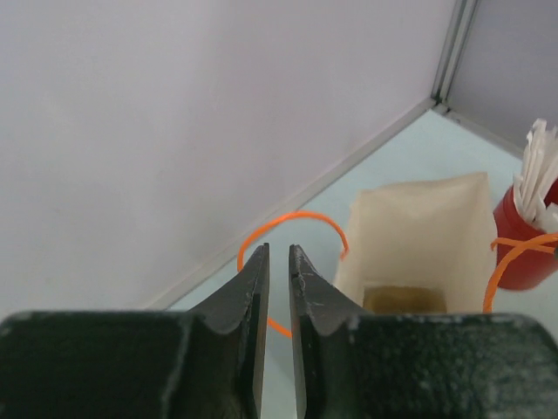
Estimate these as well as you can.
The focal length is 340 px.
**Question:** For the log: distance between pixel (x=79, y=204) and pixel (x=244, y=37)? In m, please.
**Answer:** That's roughly 0.260 m.

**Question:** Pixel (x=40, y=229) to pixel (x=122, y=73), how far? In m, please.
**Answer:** Around 0.189 m.

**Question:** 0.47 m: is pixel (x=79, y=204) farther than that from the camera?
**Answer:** nope

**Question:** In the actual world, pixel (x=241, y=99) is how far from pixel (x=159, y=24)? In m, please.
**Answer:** Estimated: 0.133 m.

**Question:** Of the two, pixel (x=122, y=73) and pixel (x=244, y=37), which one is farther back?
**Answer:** It would be pixel (x=244, y=37).

